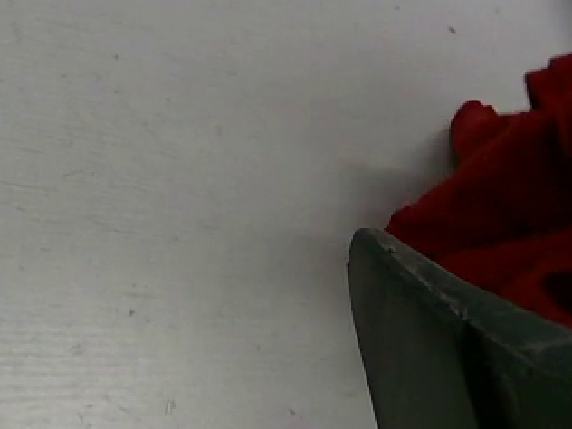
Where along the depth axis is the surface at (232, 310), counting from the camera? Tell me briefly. Depth: 35.9 centimeters.
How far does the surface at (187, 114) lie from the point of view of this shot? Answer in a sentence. The camera is 38.6 centimeters from the surface at (187, 114).
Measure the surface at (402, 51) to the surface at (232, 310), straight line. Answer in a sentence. I get 25.2 centimeters.
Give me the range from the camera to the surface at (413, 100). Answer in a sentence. I'd estimate 50.3 centimeters.
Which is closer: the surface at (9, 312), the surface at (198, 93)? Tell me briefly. the surface at (9, 312)
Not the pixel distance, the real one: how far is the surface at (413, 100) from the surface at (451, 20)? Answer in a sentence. My estimate is 10.4 centimeters.
